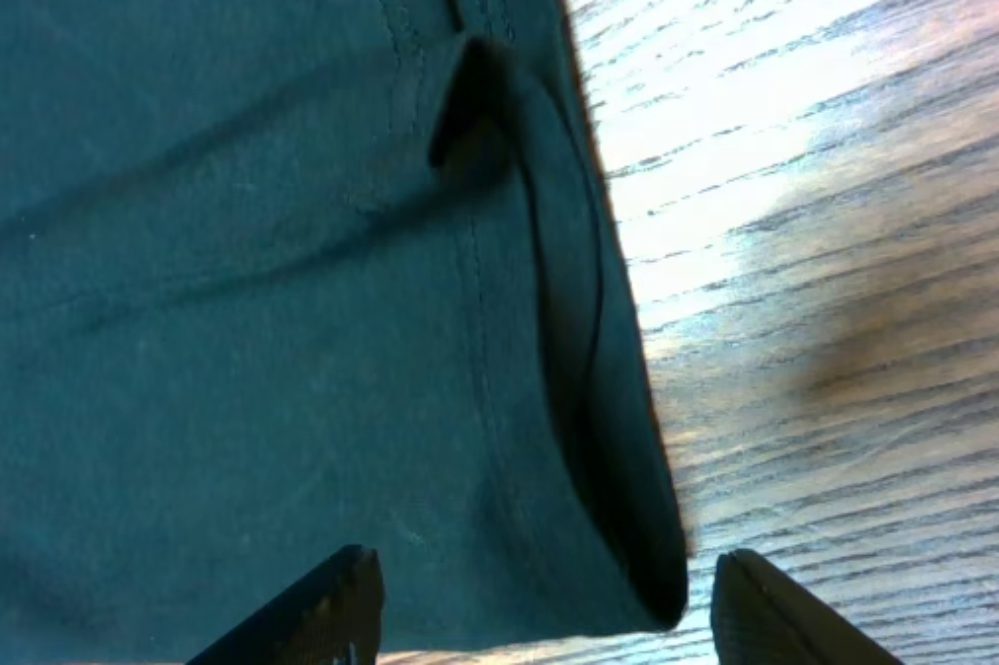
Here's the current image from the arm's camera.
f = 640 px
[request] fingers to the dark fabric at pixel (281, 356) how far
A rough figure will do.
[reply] 10 centimeters
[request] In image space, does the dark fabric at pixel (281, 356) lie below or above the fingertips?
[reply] above
